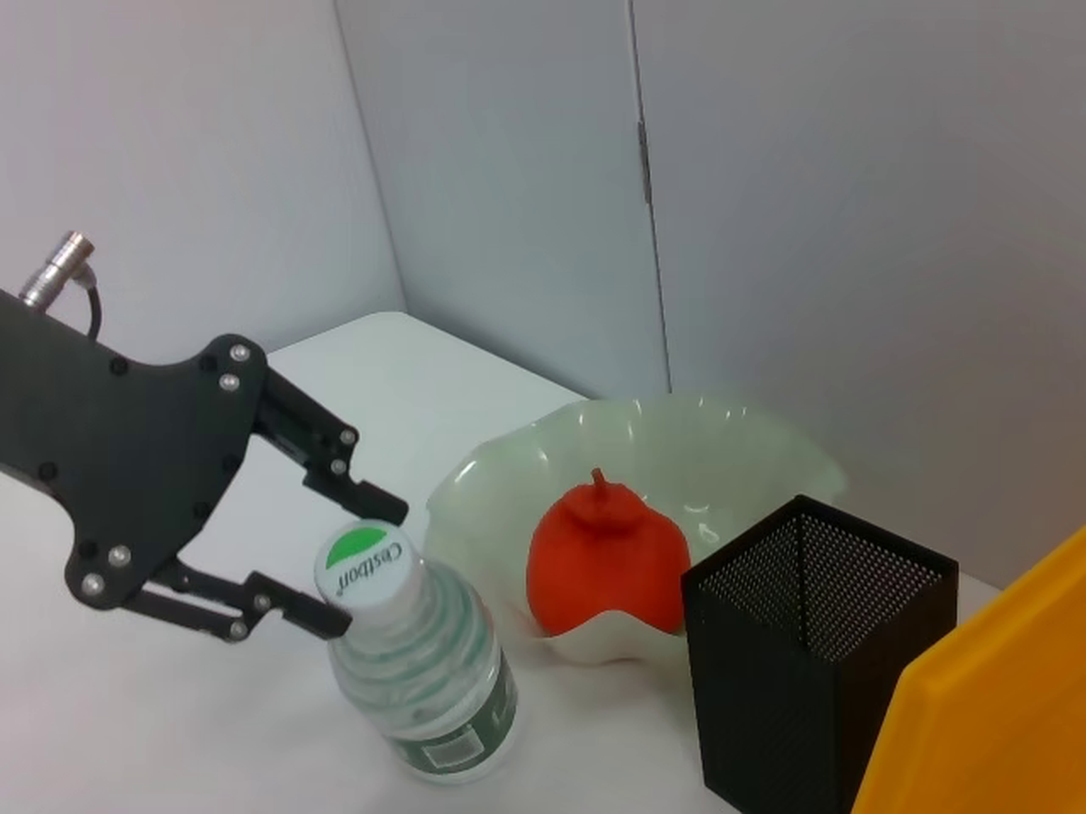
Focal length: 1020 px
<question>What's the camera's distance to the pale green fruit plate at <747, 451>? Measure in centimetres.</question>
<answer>58.3 centimetres.</answer>
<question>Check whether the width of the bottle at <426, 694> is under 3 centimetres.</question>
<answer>No.</answer>
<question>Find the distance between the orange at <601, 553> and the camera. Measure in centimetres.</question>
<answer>50.5 centimetres.</answer>
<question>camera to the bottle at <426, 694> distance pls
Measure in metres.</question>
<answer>0.421 metres.</answer>
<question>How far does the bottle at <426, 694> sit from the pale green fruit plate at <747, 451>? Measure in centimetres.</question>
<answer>24.7 centimetres.</answer>
